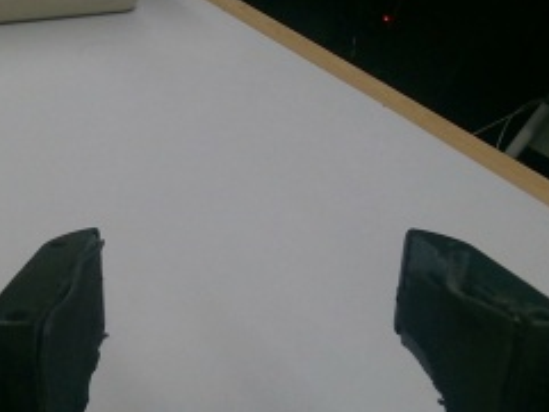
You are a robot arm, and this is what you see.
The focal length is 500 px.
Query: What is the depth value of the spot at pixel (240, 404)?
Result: 188 mm.
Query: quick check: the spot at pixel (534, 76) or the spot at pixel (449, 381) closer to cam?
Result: The spot at pixel (449, 381).
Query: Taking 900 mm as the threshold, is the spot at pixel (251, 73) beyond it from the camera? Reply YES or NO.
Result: NO.
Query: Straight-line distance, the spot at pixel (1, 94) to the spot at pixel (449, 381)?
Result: 303 mm.
